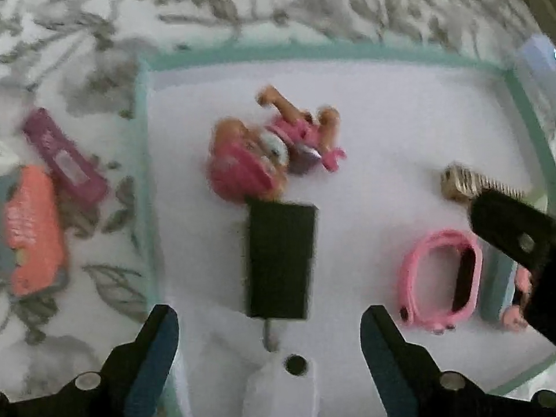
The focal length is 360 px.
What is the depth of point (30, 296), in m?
0.17
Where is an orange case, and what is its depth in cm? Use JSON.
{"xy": [31, 231], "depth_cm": 15.6}
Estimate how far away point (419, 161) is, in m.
0.22
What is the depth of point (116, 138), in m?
0.20
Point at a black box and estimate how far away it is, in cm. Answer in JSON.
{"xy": [280, 266], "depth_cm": 14.9}
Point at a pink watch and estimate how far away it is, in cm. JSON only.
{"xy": [443, 280], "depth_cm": 19.8}
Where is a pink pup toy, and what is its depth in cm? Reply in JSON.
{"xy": [263, 159], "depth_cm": 16.7}
